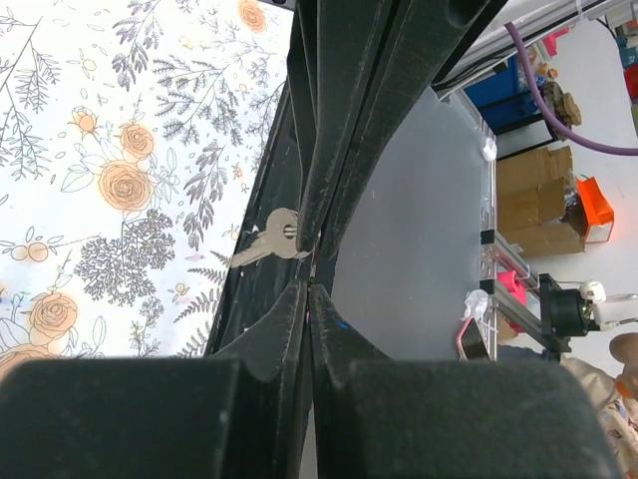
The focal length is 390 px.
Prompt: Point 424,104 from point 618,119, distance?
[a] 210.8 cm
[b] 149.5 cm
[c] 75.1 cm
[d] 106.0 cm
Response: a

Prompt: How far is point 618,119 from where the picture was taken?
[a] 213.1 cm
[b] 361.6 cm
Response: a

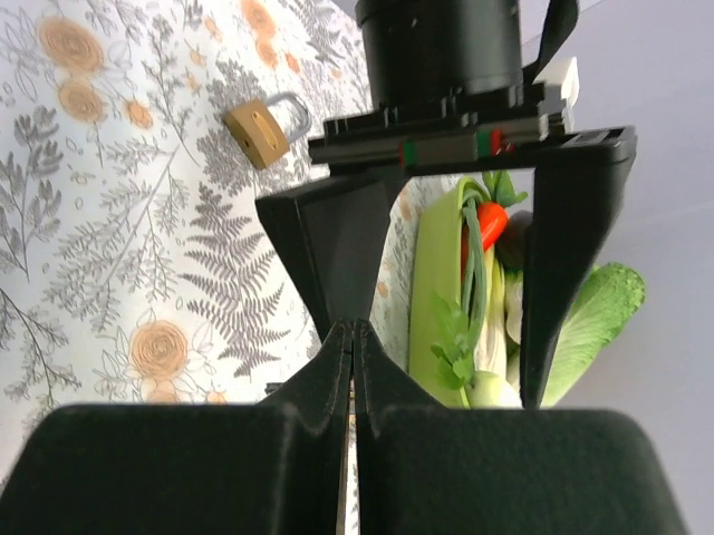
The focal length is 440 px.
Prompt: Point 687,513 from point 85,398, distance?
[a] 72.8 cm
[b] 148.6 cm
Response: a

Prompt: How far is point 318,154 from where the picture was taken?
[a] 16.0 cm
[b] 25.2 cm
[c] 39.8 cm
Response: a

